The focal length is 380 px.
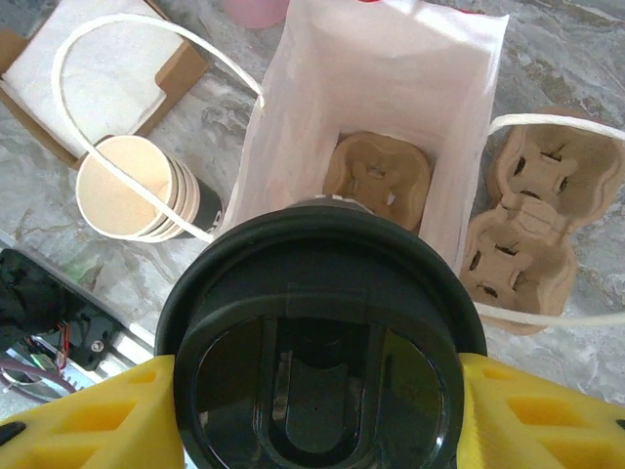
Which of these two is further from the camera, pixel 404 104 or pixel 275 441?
pixel 404 104

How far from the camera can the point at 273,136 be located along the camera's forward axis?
0.232 metres

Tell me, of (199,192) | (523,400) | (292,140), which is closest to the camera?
(523,400)

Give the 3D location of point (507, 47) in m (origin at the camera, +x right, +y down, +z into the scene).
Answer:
(0.227, -0.220, 0.444)

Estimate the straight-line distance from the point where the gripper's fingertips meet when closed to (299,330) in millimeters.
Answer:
23

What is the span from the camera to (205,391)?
8.0cm

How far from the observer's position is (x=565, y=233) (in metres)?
0.352

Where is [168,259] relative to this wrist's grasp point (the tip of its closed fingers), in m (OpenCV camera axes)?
(-0.184, -0.005, 0.385)

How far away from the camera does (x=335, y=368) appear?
0.079 meters

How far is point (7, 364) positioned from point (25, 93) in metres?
0.355

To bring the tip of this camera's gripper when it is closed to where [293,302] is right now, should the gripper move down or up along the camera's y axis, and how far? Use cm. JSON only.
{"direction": "up", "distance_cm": 2.3}

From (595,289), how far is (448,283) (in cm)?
42.3

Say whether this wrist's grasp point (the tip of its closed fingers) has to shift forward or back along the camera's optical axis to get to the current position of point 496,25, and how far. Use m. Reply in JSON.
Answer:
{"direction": "forward", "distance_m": 0.093}

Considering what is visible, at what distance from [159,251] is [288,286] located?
0.450 meters

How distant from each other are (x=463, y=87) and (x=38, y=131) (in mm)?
508

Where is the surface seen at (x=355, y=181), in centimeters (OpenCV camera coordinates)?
(4.7, -6.0, 42.5)

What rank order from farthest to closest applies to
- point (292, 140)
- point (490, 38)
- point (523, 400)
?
point (292, 140), point (490, 38), point (523, 400)

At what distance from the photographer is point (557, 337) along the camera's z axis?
1.337 ft

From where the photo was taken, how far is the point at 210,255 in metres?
0.084

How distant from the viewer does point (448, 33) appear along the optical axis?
0.200 m

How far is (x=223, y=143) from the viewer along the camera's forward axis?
48.2 cm

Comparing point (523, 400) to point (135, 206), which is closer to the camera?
point (523, 400)

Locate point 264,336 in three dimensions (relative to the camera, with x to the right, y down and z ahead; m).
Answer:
(-0.010, 0.020, 0.076)

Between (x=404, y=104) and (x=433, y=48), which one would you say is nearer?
(x=433, y=48)

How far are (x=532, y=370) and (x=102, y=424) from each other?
17.68 inches

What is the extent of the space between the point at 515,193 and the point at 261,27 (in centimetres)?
36.8

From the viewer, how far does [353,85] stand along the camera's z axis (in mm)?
296
